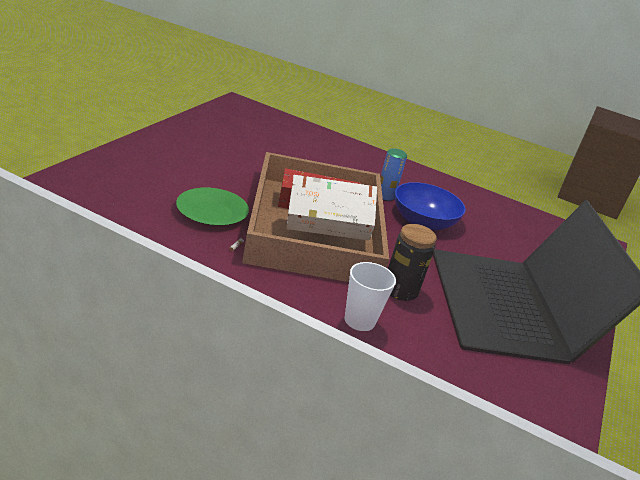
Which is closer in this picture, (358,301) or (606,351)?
(358,301)

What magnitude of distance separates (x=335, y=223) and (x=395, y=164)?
13.82 inches

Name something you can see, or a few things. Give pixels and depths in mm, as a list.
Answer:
- bowl [428,205]: 1729 mm
- jar [411,260]: 1312 mm

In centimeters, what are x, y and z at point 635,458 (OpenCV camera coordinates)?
(108.3, 75.0, 223.5)

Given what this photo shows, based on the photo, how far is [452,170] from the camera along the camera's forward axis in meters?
3.981

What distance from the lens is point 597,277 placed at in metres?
1.338

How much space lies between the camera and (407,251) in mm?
1306

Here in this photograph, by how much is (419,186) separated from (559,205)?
7.964 feet

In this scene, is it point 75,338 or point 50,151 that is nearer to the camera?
point 75,338

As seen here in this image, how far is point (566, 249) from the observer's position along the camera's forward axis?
1.463 m

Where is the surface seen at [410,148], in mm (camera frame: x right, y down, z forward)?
(576, -582, 4141)

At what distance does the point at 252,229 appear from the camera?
1.349m

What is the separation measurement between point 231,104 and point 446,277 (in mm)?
993

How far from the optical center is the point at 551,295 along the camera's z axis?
56.45 inches

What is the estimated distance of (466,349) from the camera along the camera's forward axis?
127.2 centimetres

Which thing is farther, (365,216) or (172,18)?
(172,18)

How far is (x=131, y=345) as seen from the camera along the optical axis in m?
1.141

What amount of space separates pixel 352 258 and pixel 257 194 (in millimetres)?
279
